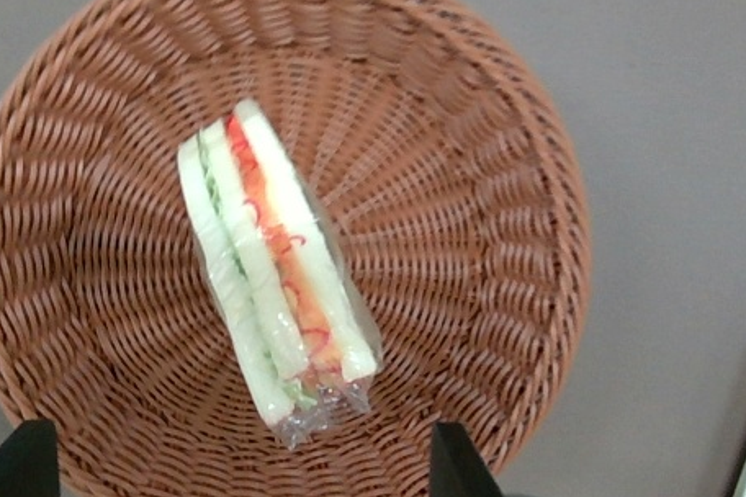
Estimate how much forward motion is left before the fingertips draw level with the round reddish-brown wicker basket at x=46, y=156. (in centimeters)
around 15.6 centimeters
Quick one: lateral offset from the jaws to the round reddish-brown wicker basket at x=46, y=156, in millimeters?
left by 107 millimeters
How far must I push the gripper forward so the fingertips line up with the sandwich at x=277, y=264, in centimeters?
around 8.8 centimeters
